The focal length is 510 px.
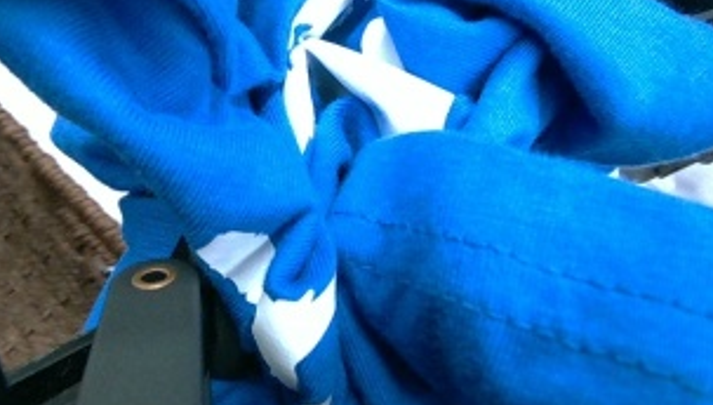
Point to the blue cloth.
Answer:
(481, 213)

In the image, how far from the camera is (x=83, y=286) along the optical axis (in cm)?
28.5

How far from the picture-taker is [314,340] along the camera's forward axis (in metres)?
0.071

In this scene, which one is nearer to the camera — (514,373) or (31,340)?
(514,373)

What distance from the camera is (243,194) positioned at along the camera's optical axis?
0.067 meters

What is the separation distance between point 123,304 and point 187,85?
0.031 m

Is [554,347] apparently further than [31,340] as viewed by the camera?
No

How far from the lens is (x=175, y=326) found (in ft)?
0.216

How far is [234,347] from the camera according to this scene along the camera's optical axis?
78 millimetres

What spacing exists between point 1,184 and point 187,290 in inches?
11.30

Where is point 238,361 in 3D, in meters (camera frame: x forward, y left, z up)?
(0.078, 0.018, -0.024)

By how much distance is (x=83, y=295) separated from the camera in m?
0.283

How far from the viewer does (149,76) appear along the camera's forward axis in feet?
0.199

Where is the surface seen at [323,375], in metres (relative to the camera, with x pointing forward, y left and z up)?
(0.072, 0.005, -0.024)

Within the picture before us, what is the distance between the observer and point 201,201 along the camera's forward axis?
0.212ft

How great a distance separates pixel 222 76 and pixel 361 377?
0.047 meters

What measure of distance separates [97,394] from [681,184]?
0.498 metres
